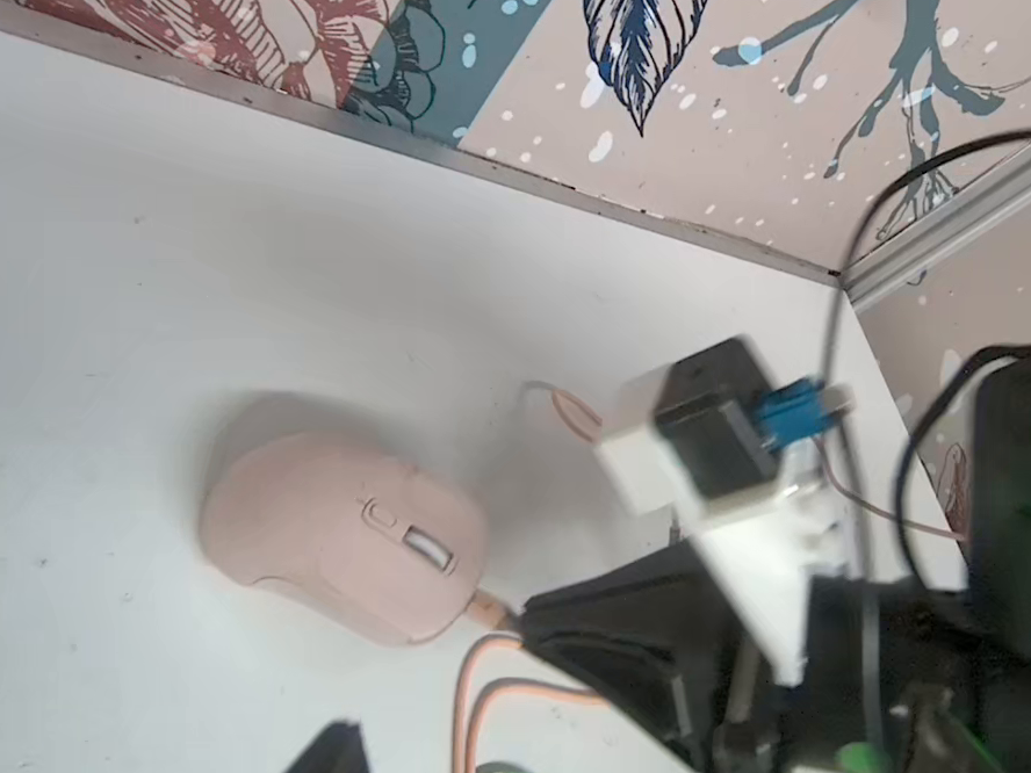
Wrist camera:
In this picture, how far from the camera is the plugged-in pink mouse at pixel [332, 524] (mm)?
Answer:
274 mm
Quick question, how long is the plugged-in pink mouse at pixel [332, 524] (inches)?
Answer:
4.1 in
